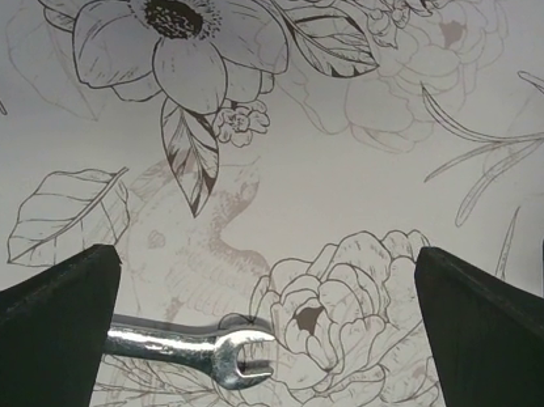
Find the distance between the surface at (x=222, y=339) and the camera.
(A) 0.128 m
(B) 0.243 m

B

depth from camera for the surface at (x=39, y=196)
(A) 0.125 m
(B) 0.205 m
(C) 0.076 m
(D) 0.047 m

B

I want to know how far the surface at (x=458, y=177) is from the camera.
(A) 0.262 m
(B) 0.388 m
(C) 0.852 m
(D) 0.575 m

A

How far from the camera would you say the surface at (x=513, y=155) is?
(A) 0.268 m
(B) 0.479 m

A

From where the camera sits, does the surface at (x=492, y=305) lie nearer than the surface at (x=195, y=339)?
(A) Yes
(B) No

A

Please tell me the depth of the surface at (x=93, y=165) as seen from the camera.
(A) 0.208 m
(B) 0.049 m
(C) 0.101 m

A

